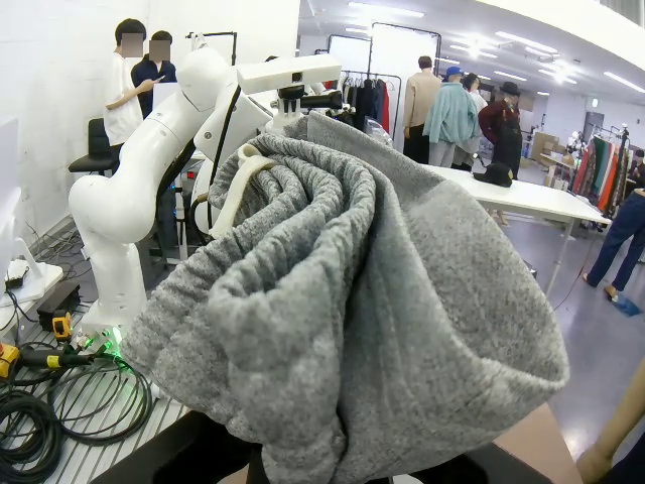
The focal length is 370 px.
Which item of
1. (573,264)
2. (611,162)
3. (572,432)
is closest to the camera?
(572,432)

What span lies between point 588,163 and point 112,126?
4995 millimetres

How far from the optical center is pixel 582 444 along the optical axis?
1.22 metres

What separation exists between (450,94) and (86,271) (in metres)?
3.62

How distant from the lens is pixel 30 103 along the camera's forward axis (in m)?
2.01

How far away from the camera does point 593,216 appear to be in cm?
166.3

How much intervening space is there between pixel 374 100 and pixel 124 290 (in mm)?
3454

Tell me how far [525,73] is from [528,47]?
554mm

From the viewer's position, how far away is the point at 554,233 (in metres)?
3.71

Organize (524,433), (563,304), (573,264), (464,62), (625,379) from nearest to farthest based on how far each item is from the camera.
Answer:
(524,433)
(625,379)
(563,304)
(573,264)
(464,62)

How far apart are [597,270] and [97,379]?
10.948 ft

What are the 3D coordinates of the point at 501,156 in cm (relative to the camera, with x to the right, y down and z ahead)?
(184.7, -96.3, 337.9)

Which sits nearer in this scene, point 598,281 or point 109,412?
point 109,412

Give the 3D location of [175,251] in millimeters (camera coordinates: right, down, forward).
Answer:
(-1069, 11, 2518)

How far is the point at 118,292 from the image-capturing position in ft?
2.19

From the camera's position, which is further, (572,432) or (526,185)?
(526,185)

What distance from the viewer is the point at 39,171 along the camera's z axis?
7.521 feet

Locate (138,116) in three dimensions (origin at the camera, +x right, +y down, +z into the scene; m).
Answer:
(-1.343, -0.975, 2.310)

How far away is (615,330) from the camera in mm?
2018

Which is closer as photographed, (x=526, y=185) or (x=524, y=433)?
(x=524, y=433)

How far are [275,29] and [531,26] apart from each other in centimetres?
304.4

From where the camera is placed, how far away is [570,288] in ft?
8.34

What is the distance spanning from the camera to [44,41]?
1.94 m
